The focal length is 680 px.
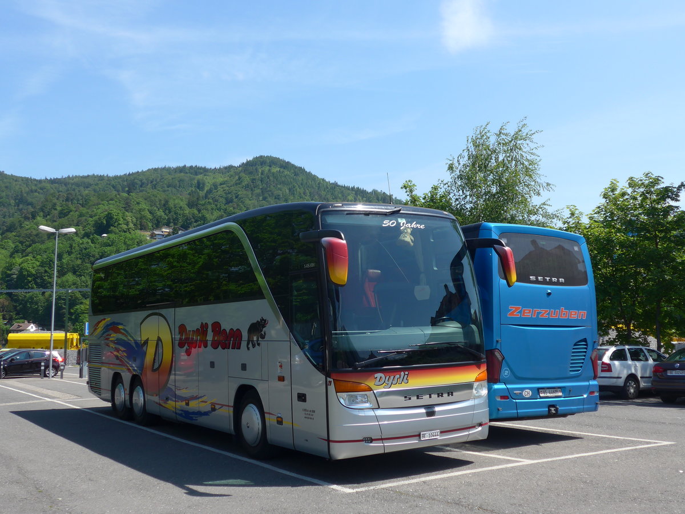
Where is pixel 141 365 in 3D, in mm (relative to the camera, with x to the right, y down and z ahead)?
(-4148, 2248, 14102)

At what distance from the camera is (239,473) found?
8.63 metres

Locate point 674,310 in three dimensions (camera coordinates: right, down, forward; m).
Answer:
(11.08, 1.78, 22.78)

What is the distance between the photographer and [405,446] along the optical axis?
798 cm

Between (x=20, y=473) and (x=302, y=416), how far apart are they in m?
3.84

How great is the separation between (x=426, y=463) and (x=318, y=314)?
269 cm

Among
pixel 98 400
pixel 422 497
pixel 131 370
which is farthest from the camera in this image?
pixel 98 400

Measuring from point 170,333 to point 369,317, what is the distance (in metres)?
5.83

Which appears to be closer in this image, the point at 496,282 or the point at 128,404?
the point at 496,282

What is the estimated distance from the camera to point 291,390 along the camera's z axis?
8562mm

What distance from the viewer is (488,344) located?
10.0 metres

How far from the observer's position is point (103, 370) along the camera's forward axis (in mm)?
16609

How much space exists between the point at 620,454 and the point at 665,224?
614 inches

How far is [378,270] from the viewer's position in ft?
27.2

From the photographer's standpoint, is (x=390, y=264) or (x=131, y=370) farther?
(x=131, y=370)

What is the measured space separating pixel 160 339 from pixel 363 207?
615cm

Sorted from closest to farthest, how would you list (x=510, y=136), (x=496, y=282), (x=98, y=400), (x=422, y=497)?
(x=422, y=497)
(x=496, y=282)
(x=98, y=400)
(x=510, y=136)

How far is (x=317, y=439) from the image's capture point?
26.1ft

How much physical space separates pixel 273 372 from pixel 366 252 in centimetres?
210

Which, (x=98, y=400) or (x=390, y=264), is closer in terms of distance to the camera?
(x=390, y=264)

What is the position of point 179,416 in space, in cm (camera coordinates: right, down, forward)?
(-292, 286, 1224)

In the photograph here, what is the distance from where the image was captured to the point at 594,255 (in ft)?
81.6

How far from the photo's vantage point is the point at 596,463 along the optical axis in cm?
876
